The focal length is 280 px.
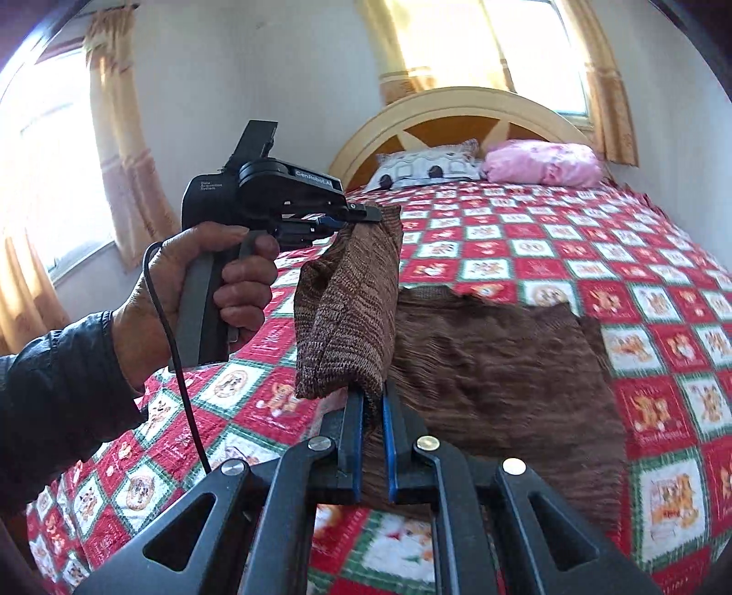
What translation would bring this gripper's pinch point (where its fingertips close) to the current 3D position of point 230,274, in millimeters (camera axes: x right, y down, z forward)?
(-91, -62, 37)

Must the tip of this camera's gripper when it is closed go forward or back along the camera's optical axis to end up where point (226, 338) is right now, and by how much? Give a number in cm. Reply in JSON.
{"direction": "forward", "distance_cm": 3.6}

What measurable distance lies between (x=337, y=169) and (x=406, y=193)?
0.807m

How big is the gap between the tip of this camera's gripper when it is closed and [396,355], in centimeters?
14.2

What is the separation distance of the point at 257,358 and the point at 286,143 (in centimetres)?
197.0

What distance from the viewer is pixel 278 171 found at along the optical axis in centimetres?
15.9

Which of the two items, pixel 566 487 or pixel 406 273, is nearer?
pixel 566 487

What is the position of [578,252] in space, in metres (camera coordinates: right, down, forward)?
(0.387, -0.113, 0.406)

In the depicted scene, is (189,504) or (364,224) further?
(364,224)

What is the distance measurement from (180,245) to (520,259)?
18.73 inches

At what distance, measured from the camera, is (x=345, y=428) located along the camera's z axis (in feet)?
0.287

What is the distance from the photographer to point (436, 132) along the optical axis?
1341 millimetres

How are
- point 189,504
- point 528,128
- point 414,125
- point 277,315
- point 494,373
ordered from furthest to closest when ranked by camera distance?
1. point 414,125
2. point 528,128
3. point 277,315
4. point 494,373
5. point 189,504

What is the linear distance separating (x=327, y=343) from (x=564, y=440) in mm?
179

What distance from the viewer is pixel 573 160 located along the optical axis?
0.825 metres

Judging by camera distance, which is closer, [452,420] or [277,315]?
[452,420]

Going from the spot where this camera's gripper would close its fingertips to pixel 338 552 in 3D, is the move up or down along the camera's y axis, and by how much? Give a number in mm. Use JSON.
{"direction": "down", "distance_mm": 121}

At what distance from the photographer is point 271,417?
26.3 cm

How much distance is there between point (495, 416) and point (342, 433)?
6.28 inches

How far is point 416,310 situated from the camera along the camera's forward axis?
1.144ft

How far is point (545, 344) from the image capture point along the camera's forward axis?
23.5 cm

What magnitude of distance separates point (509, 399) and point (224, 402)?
30.4 centimetres

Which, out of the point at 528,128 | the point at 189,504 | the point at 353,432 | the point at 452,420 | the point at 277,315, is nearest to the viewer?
the point at 189,504

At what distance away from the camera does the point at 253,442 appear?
23.7cm

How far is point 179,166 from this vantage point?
4.160ft

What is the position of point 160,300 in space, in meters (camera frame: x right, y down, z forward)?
(-0.138, -0.009, 0.149)

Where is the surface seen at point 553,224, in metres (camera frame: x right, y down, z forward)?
(0.430, -0.207, 0.527)
